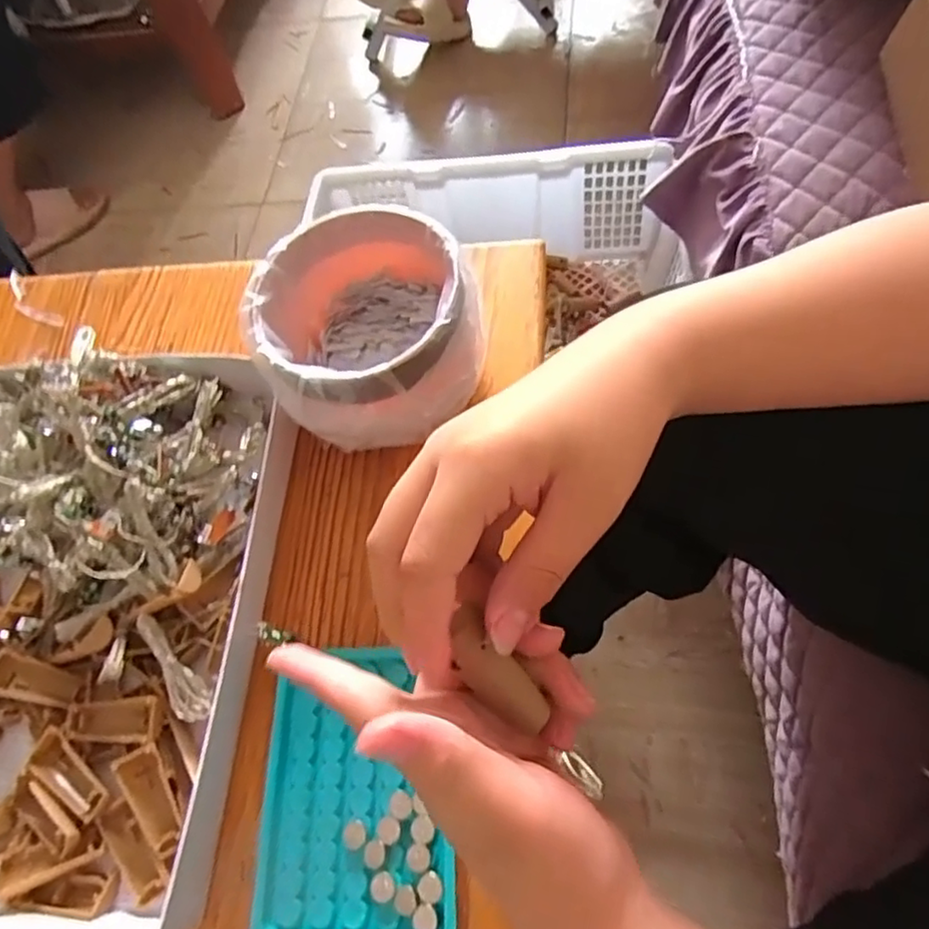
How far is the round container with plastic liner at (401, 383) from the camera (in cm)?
36.9
